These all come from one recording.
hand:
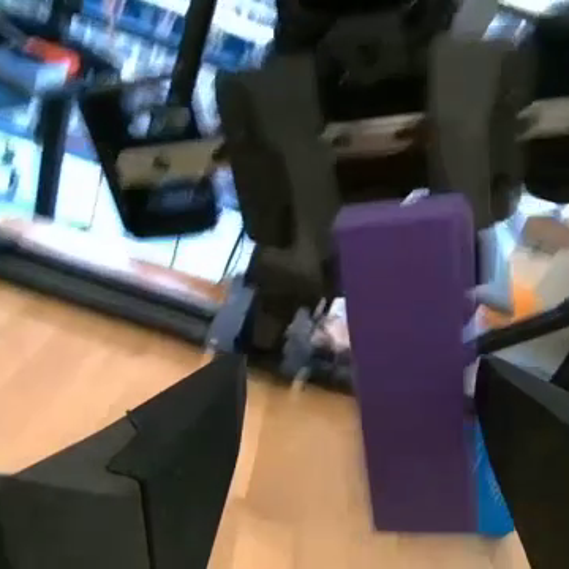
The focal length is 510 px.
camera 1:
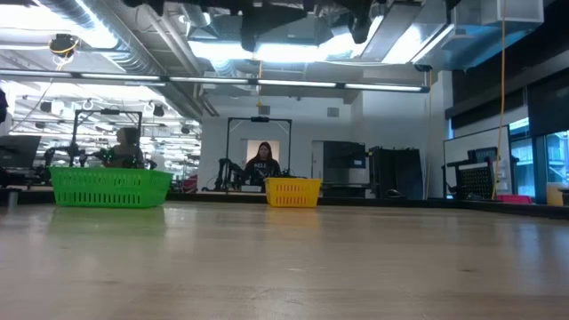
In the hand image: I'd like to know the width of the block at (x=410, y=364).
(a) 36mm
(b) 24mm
(b) 24mm

